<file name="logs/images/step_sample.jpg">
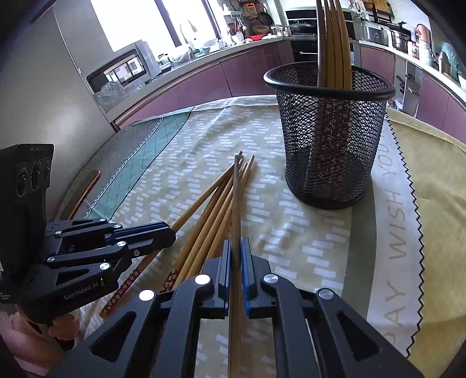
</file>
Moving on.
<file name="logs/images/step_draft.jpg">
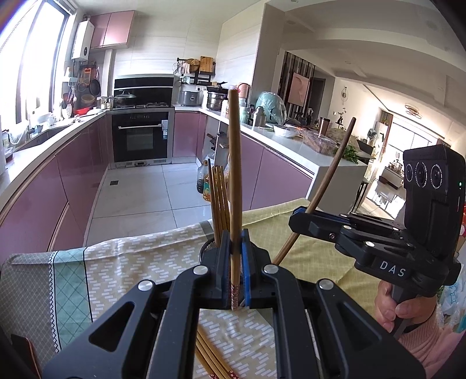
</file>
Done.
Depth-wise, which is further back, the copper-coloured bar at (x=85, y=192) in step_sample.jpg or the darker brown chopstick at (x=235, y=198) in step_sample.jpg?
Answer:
the copper-coloured bar
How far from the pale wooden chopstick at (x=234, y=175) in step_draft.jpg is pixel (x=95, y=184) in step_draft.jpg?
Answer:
185.1 centimetres
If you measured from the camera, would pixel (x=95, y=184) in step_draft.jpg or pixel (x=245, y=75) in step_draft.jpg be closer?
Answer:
pixel (x=95, y=184) in step_draft.jpg
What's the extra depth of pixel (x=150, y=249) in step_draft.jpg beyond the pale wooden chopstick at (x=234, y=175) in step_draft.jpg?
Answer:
20.9 centimetres
